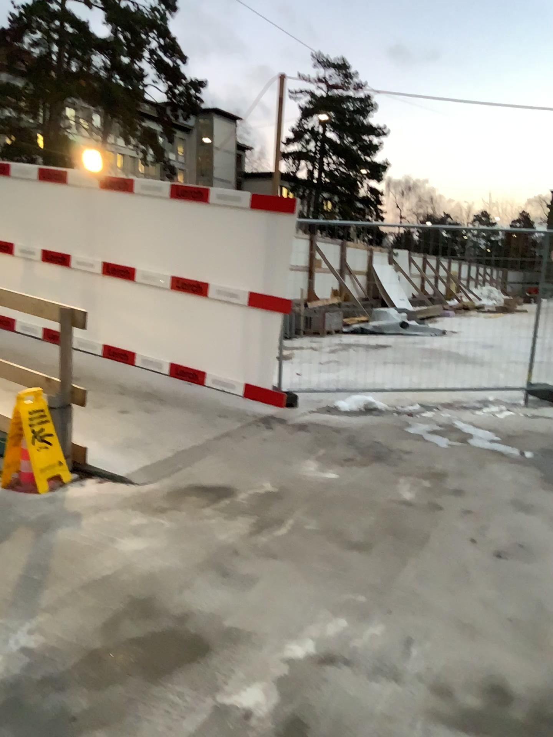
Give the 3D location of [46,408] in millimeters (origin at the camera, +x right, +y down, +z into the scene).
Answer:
(-1631, 345, 4352)

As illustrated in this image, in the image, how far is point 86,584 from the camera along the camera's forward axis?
2.78m

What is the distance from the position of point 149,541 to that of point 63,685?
3.74 ft

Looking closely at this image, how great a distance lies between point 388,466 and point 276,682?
106 inches

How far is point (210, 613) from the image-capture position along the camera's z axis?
261cm

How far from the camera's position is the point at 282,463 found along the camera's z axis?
15.3 ft

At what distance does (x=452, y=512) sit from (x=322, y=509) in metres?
0.82

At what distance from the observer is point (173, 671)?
223cm

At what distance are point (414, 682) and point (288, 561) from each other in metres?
0.99

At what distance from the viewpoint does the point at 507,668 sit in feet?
7.81

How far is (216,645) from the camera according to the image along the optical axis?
94.1 inches

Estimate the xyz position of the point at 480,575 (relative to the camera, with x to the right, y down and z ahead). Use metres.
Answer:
(1.04, 1.09, 3.09)

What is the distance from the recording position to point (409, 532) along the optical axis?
3.53 metres

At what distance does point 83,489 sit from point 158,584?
1.31 m

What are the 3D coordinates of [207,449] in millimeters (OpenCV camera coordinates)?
(-539, 704, 4855)

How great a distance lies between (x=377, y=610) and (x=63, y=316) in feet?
8.78

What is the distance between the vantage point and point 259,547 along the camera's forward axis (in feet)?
10.7

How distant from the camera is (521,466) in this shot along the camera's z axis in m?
4.84
